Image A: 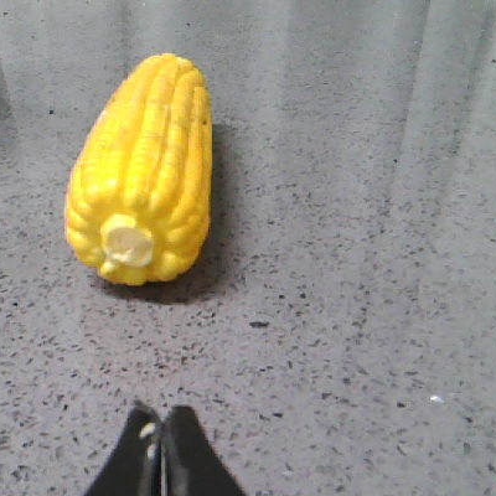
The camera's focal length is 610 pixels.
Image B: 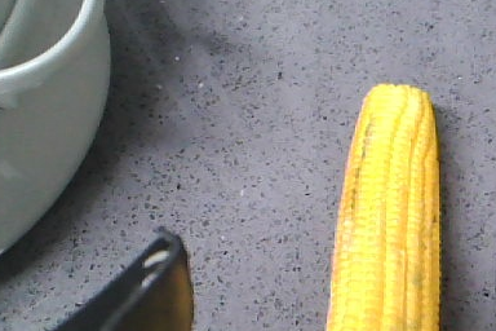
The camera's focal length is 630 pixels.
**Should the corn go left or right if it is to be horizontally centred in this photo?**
left

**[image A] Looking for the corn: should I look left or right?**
left

